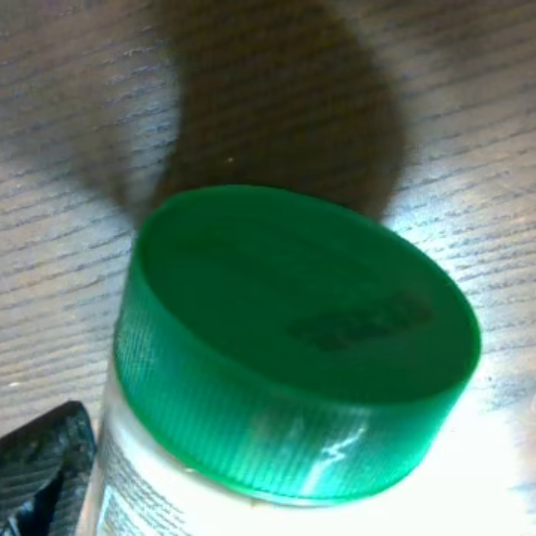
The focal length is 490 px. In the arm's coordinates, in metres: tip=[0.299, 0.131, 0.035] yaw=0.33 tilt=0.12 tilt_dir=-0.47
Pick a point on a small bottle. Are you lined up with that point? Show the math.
Small bottle: pixel (253, 471)
Going straight down, the gripper lands at: (303, 304)
Gap right in the image ≈ -0.011 m
Gap up in the image ≈ 0.011 m (as if seen from straight overhead; perspective puts the point's pixel below the landing spot)
Image right, in the arm's axes = (cos(yaw), sin(yaw)) = (cos(0.33), sin(0.33)) = (0.946, 0.324)
Image up, in the arm's axes = (-sin(yaw), cos(yaw)) = (-0.324, 0.946)
Move = gap right × image right + gap up × image up = -0.011 × (0.946, 0.324) + 0.011 × (-0.324, 0.946) = (-0.014, 0.007) m
Goal = tip + move = (0.299, 0.131) + (-0.014, 0.007) = (0.285, 0.138) m
Distance to move = √((-0.014)² + 0.007²) = 0.016 m
Lined up (within 0.02 m)? 0.016 < 0.02, so yes
